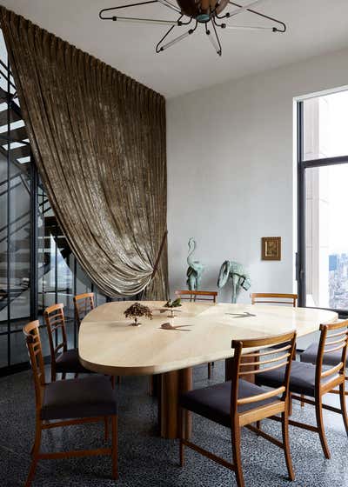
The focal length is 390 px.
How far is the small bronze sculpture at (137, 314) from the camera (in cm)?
268.0
